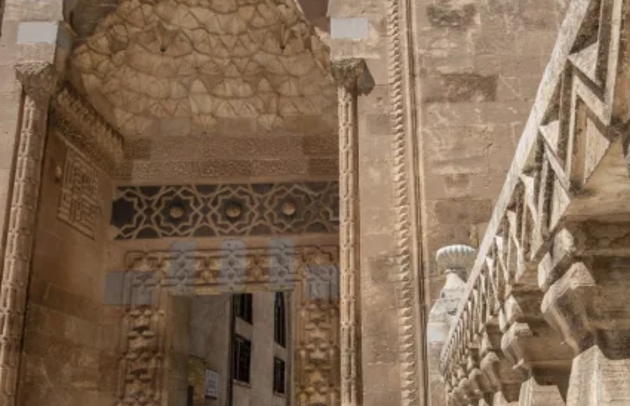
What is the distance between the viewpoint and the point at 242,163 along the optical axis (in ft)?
25.3

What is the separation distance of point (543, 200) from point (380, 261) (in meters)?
4.16

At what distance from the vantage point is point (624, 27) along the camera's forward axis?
788 mm

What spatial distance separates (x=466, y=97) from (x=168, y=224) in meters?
3.59

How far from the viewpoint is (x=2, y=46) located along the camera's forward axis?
251 inches

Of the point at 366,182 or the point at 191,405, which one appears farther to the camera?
the point at 191,405

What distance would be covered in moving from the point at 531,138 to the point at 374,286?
405 cm

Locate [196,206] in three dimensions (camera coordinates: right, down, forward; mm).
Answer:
(-1235, 52, 7655)

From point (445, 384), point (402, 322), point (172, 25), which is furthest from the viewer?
point (172, 25)

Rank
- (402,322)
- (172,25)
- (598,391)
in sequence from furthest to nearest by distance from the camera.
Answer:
(172,25) → (402,322) → (598,391)

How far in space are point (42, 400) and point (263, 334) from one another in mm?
7971

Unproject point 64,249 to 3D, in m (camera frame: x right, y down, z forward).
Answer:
(-2.22, 0.44, 6.60)

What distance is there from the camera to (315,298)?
282 inches

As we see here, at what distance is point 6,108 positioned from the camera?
6.15 meters

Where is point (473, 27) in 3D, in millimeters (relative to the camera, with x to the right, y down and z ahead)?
(1370, -1501, 5888)

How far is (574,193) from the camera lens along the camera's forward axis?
3.32 feet

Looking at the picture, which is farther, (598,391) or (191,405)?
(191,405)

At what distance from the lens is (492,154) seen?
5408 mm

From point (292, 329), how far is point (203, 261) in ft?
3.88

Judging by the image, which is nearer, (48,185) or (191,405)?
(48,185)

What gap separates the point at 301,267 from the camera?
7310mm

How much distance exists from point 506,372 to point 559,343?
474mm

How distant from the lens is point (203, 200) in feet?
25.2
